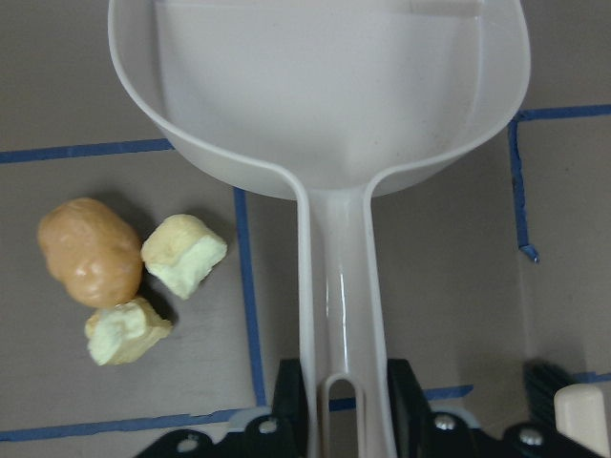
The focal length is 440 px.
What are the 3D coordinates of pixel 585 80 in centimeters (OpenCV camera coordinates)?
(24.8, -13.4, 39.5)

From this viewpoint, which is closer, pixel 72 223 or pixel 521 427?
pixel 521 427

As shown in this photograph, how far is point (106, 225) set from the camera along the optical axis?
13.26 inches

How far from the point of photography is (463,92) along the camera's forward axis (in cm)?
22.8

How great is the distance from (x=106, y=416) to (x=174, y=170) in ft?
0.72

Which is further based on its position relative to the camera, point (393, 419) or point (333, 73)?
point (333, 73)

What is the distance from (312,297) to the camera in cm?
15.7

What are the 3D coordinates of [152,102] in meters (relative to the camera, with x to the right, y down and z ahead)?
(-0.072, -0.059, 0.205)

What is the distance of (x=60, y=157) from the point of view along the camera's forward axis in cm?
38.1

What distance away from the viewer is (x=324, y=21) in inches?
8.76

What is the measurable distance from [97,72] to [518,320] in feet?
1.40

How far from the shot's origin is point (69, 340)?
38.0cm

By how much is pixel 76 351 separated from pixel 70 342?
0.40 inches

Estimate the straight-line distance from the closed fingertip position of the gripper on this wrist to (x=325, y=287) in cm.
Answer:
3.7

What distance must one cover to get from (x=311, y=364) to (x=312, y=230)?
4.9cm

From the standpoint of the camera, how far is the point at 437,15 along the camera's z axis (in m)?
0.23

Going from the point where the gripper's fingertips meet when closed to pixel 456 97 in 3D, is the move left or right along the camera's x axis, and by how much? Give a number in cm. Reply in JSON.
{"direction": "right", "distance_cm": 6.4}

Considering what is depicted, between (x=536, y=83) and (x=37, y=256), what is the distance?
462mm

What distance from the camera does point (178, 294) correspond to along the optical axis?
1.148 ft

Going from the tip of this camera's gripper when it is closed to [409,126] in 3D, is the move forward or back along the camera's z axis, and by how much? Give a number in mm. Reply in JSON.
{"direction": "forward", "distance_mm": 66}

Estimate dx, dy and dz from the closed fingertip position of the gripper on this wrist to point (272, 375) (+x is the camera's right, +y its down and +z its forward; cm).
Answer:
(-4.3, 6.8, 22.4)

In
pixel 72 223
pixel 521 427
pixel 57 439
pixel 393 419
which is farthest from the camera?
pixel 57 439

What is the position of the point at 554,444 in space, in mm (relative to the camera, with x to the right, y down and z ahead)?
(57, 49, 102)

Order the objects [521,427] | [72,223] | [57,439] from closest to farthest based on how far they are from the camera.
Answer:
[521,427] → [72,223] → [57,439]

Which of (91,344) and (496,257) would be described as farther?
(496,257)

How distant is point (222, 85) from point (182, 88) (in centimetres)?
2.0

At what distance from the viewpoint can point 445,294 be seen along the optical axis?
15.30 inches
